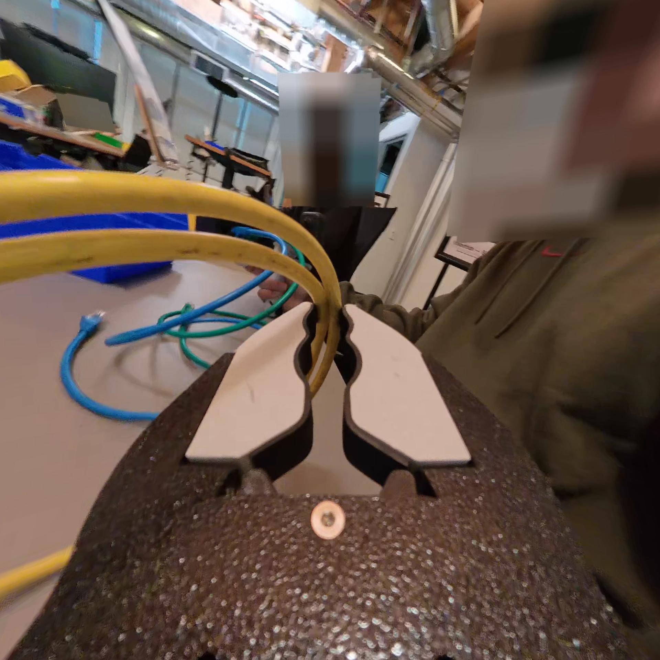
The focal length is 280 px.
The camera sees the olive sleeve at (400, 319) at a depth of 0.512 metres.
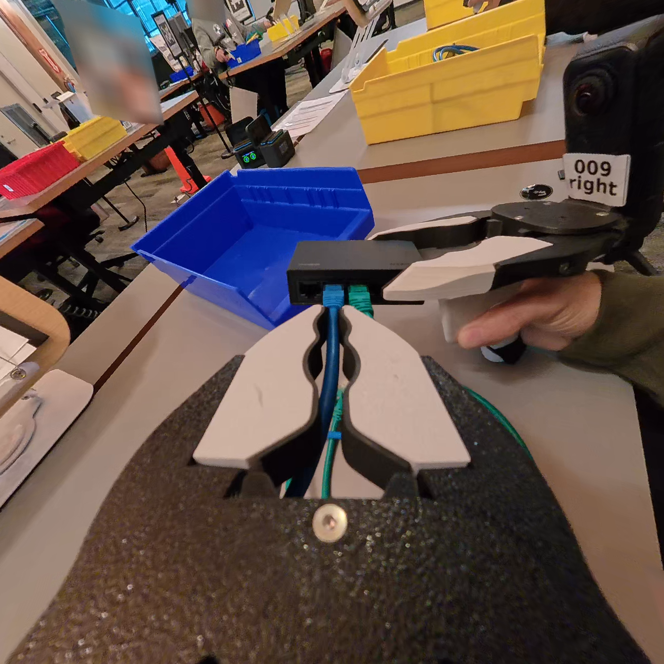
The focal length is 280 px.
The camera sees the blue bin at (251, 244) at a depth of 0.510 metres.
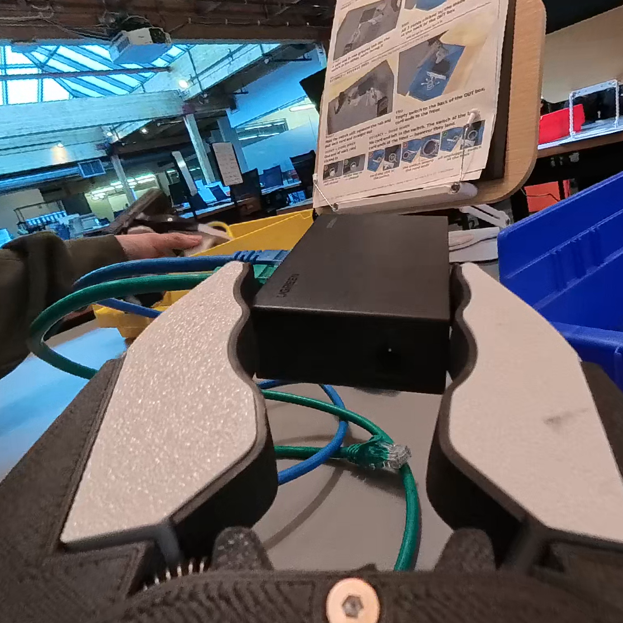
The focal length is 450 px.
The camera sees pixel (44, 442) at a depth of 0.078 metres.
